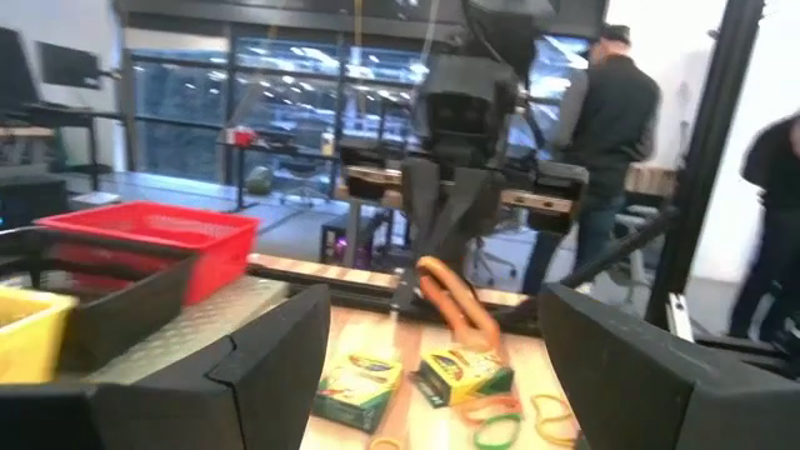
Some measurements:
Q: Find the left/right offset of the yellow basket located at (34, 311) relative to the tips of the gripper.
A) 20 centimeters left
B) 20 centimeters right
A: A
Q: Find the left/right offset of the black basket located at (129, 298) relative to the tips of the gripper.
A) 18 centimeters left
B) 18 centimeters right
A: A
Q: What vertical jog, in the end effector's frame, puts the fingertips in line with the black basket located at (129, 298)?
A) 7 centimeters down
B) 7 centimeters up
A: A
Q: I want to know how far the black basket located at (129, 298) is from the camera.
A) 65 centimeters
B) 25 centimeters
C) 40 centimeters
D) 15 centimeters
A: B
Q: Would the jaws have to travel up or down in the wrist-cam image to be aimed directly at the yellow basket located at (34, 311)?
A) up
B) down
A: B
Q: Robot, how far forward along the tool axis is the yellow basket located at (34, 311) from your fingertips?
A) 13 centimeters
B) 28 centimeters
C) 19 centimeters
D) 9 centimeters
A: D
